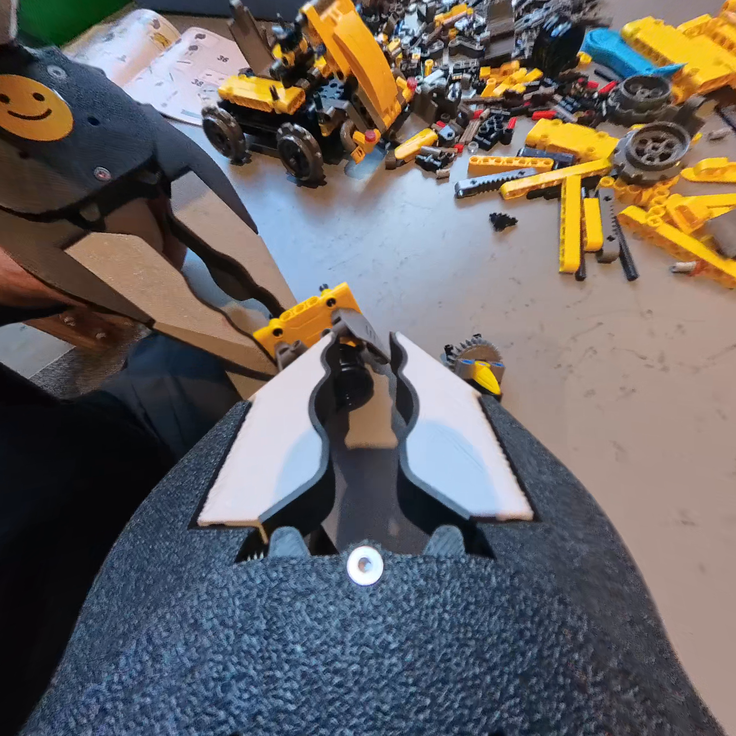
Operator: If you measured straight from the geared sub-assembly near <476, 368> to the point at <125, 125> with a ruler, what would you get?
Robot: Approximately 193 millimetres.
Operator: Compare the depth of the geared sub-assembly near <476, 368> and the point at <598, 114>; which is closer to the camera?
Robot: The geared sub-assembly near <476, 368>.
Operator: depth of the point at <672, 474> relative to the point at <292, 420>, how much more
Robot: Approximately 53 millimetres.
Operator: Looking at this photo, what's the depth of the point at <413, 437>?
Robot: Approximately 82 millimetres.
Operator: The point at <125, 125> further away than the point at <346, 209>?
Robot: No.
